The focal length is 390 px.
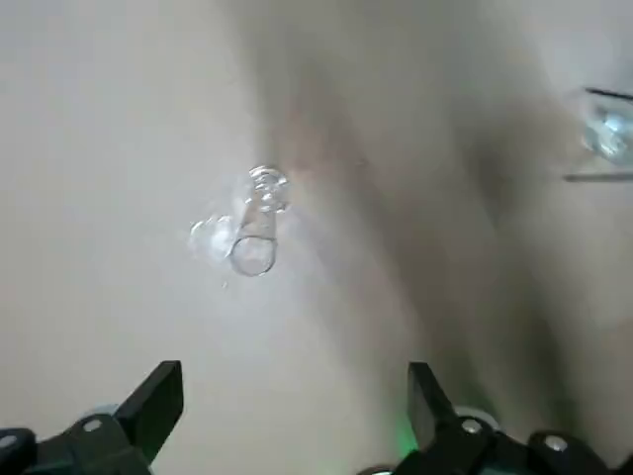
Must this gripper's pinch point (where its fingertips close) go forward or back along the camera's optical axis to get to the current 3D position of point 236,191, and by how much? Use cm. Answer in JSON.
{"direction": "forward", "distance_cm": 32.9}

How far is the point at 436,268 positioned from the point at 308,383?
10.27 inches

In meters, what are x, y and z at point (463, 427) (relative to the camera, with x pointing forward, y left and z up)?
(0.096, -0.037, -0.047)

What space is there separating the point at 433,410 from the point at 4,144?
1.769ft

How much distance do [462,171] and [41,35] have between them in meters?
0.515

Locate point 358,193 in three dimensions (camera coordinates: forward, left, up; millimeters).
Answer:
(503, -53, 65)

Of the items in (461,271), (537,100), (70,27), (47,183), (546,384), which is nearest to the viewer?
(70,27)

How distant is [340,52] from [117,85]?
25.9 centimetres

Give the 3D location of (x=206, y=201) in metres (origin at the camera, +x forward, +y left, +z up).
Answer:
(0.485, 0.142, 0.053)

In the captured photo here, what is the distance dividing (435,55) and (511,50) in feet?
0.318

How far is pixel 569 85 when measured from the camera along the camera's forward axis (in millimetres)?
487

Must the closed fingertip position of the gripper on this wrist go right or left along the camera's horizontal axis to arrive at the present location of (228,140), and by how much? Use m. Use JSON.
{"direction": "left", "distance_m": 0.100}

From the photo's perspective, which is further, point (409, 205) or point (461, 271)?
point (461, 271)

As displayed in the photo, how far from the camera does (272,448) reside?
624mm

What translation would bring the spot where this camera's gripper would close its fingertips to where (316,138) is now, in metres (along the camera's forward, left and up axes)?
(0.319, -0.005, 0.180)

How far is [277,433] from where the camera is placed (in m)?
0.615

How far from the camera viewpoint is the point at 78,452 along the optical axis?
0.286 feet

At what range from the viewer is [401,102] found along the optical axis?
47.2 centimetres

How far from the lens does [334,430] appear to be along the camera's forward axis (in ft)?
2.051

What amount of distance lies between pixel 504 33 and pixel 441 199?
0.212 m

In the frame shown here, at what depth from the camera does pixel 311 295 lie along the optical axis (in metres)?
0.543

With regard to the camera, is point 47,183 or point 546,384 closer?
point 47,183

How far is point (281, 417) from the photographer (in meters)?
0.605

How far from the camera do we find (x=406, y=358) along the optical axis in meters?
0.595

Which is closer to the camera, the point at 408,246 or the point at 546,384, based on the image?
the point at 408,246

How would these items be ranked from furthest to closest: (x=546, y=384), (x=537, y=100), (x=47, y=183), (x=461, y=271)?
(x=546, y=384) → (x=461, y=271) → (x=537, y=100) → (x=47, y=183)

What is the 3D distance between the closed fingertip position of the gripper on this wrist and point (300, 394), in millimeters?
477
